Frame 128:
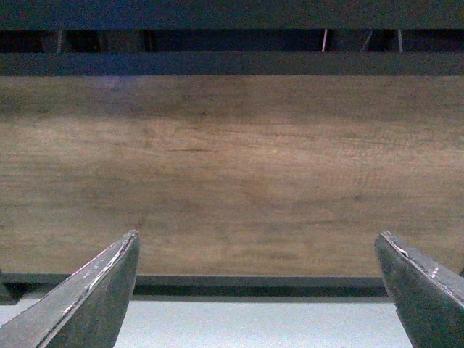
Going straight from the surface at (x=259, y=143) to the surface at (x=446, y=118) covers 0.252 m.
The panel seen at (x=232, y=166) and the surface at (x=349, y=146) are 0.171 m apart.
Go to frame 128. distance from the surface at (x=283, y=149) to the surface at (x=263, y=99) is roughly 0.080 m
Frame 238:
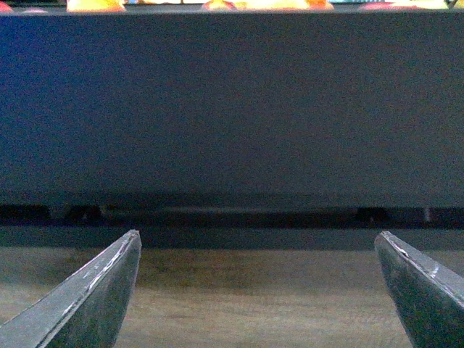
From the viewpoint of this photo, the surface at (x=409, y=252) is 0.085 m away.
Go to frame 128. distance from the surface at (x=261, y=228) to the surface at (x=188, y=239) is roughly 0.132 m
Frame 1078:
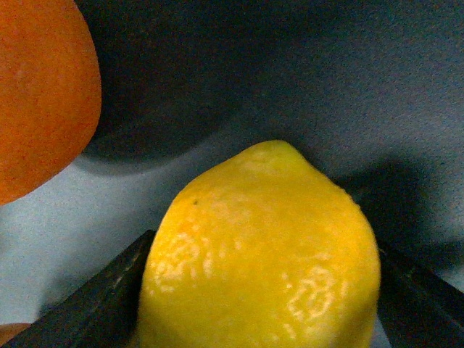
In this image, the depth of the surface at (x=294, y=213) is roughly 0.067 m.
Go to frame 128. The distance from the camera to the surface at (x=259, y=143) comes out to 0.407 m.
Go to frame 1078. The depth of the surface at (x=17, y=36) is 0.066 m.
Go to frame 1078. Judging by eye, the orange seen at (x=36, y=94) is 0.073 m from the camera.
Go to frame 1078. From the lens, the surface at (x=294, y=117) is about 0.095 m away.
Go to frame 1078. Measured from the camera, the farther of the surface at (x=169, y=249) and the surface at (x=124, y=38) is the surface at (x=124, y=38).
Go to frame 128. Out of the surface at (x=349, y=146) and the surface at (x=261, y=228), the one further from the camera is the surface at (x=261, y=228).
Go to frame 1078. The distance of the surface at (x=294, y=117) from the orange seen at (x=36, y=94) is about 0.074 m.
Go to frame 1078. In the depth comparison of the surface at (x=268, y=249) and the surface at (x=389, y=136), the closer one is the surface at (x=268, y=249).
